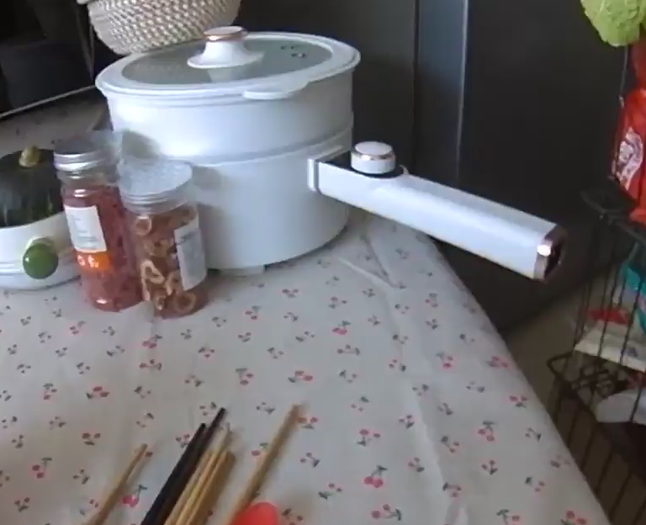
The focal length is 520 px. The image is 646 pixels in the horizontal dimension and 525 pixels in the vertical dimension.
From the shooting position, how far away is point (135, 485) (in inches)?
14.10

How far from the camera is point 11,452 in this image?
377mm

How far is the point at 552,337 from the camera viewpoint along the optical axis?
0.97 meters

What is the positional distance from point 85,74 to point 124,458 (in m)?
0.53

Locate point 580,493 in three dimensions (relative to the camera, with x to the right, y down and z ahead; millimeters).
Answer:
(164, 136, 347)

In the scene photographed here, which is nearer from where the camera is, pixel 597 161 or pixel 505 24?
pixel 505 24

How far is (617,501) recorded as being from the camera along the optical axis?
1.688ft

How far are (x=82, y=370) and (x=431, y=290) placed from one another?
0.985ft

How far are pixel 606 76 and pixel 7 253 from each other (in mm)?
861

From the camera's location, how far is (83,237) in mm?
482

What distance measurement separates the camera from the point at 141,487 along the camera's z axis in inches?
14.03

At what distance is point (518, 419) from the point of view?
1.331ft

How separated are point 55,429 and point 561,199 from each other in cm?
79.3

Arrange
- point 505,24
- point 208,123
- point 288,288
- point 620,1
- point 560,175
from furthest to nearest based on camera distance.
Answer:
point 560,175 > point 505,24 > point 288,288 > point 208,123 > point 620,1

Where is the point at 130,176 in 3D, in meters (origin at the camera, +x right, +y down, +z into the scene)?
(-0.148, -0.071, 0.472)

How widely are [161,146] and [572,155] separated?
0.65 m

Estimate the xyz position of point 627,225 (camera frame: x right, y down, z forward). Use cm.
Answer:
(24.7, -4.0, 46.7)

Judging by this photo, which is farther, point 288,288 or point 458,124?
point 458,124

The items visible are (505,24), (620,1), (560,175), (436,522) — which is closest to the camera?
(436,522)

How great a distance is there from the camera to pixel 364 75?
0.77 metres

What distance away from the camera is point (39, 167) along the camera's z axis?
545 millimetres

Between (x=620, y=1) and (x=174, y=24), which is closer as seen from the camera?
(x=620, y=1)

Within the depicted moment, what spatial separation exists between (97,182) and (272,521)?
0.29m
